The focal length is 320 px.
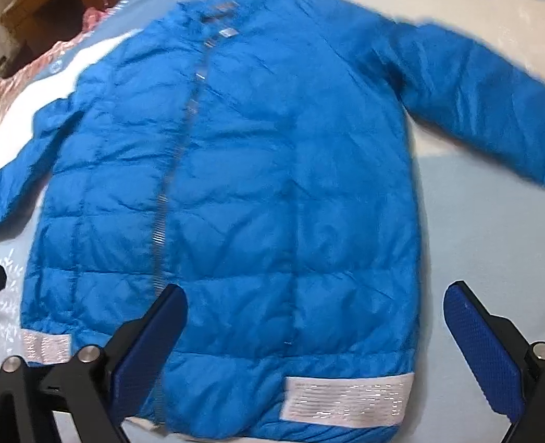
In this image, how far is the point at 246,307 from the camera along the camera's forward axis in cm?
23.9

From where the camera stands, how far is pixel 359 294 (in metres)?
0.222

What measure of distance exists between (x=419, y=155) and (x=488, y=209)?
8.5 cm

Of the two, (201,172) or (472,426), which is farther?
(201,172)

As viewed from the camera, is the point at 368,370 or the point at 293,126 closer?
the point at 368,370

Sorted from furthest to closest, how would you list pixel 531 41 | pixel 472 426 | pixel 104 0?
pixel 104 0, pixel 531 41, pixel 472 426

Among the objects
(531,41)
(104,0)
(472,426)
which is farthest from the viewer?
(104,0)

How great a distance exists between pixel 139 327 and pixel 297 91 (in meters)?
0.287

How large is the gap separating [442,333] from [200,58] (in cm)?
41.7

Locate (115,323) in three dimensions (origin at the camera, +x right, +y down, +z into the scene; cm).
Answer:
(-14.7, 9.7, 26.3)

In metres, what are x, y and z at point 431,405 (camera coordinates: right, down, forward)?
(0.118, 0.151, 0.201)

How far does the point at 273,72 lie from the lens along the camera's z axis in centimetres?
33.4

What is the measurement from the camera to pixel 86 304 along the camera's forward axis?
0.282 m

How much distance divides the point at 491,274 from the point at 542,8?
0.498 meters

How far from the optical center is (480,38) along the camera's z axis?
30.7 cm

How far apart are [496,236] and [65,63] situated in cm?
79.9

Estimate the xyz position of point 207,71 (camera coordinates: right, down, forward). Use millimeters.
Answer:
(-87, -185, 366)

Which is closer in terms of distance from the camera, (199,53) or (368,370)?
(368,370)

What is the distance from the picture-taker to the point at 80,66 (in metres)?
0.488

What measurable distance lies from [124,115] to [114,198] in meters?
0.131

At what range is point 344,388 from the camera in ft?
0.659

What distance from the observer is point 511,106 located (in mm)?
247

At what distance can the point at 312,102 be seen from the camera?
300 millimetres
